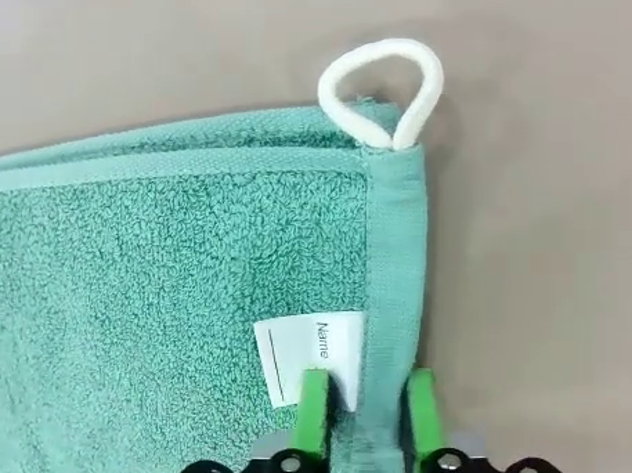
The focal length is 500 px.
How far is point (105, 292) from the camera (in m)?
0.151
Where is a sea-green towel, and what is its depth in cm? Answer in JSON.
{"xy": [96, 275], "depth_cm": 15.0}
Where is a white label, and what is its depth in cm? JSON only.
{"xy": [295, 345], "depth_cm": 14.0}
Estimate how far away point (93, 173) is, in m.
0.147
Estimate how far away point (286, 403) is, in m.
0.144
